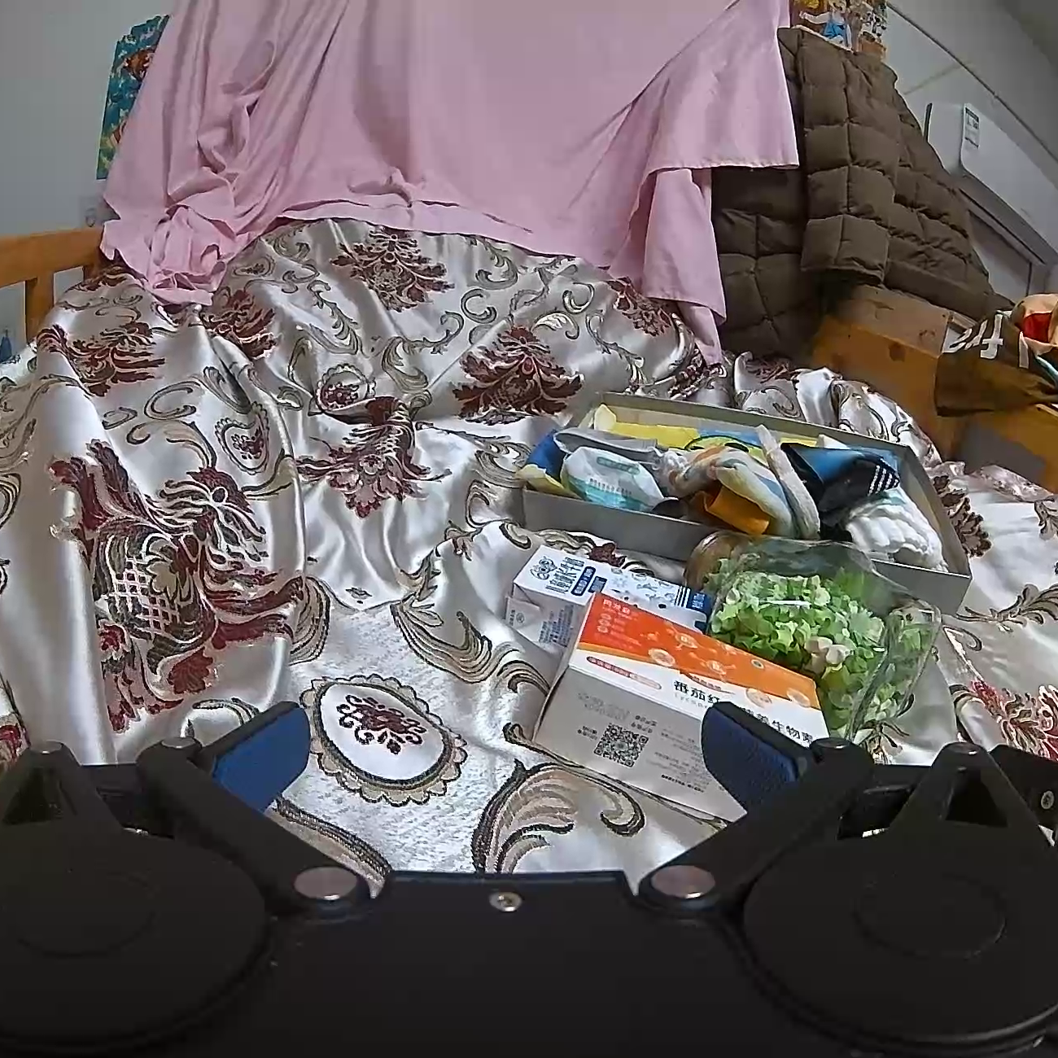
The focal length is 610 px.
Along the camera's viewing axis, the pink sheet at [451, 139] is 90.0 centimeters out.
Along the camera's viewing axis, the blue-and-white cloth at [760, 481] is 36.4 centimeters out.
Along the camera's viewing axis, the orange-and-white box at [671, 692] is 23.0 centimeters out.
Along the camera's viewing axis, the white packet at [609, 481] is 43.3 centimeters out.
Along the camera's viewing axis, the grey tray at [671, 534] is 41.2 centimeters out.
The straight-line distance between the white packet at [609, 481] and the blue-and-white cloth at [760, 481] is 11.2 centimeters.
